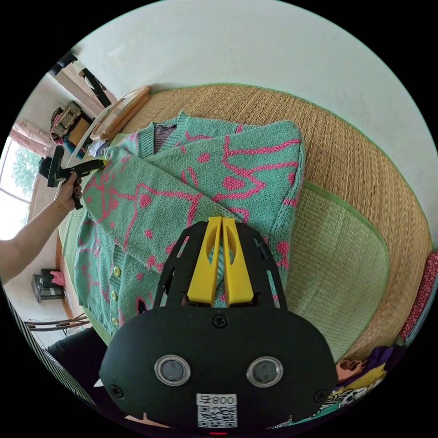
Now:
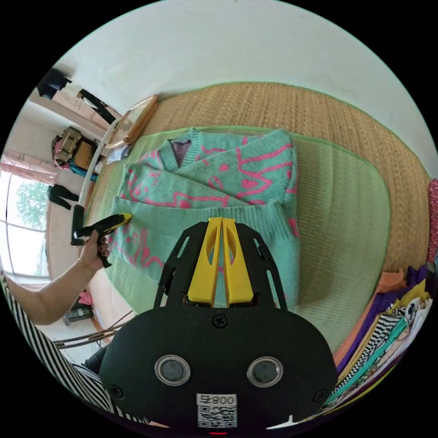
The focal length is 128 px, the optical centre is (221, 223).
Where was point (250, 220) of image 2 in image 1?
hidden
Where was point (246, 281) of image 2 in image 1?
on the gripper
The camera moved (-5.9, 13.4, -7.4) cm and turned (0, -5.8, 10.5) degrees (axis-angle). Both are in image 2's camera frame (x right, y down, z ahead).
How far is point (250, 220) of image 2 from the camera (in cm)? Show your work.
Same point in image 1: hidden, so can't triangulate
Estimated depth ~ 23.5 cm
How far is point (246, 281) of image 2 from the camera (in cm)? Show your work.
Same point in image 1: it moves with the camera, so can't triangulate
Estimated depth ~ 6.8 cm
